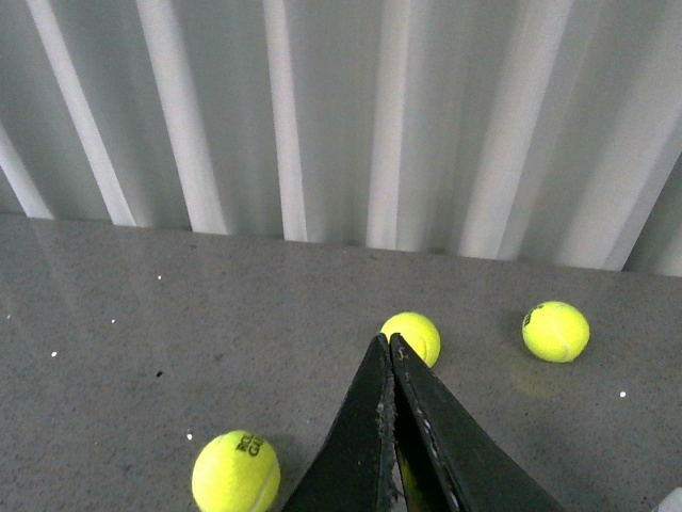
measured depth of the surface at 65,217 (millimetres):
738
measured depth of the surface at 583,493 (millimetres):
368
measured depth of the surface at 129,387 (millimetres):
441
